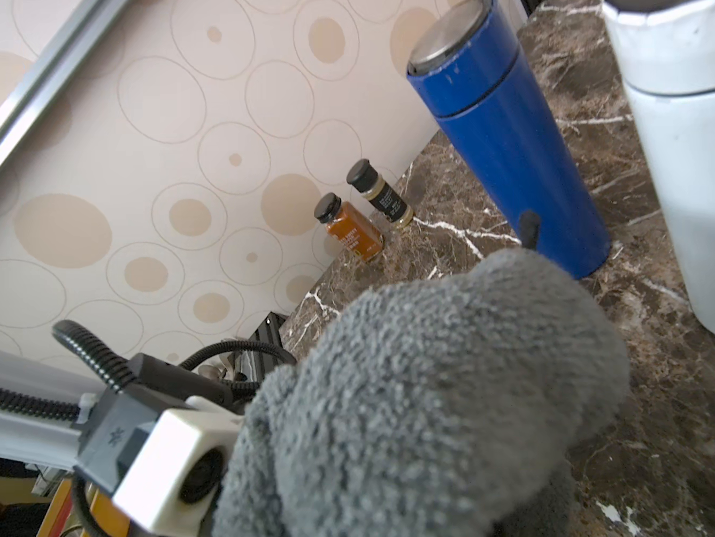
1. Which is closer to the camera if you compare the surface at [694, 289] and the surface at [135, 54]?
The surface at [694, 289].
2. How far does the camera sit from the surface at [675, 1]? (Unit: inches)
About 3.6 inches.
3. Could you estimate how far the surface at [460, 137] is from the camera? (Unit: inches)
About 8.8 inches.
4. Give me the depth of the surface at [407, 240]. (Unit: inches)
About 20.2 inches.
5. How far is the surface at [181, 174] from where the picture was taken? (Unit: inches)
About 22.6 inches.
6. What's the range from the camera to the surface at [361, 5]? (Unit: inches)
About 21.9 inches.
